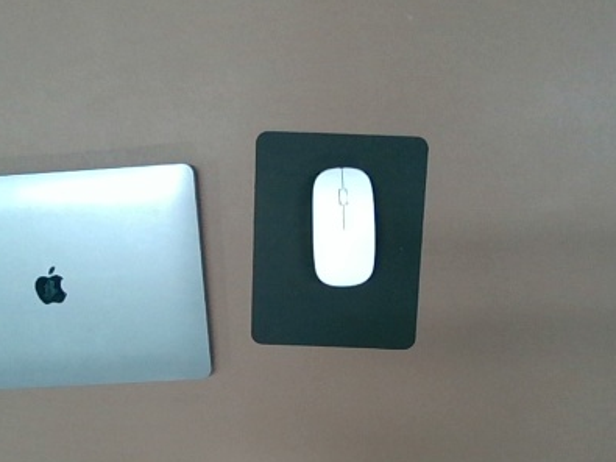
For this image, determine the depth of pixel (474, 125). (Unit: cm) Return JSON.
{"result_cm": 58.6}
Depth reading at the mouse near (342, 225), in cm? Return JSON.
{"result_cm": 56.7}
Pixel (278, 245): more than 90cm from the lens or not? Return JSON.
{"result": false}
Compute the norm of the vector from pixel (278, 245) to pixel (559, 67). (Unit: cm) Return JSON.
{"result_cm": 31.4}
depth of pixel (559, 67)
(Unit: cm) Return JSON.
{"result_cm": 58.3}
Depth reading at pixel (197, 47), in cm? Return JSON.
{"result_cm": 57.6}
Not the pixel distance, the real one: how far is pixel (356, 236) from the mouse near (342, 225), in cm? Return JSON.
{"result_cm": 1.7}
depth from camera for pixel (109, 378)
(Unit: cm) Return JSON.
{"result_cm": 59.8}
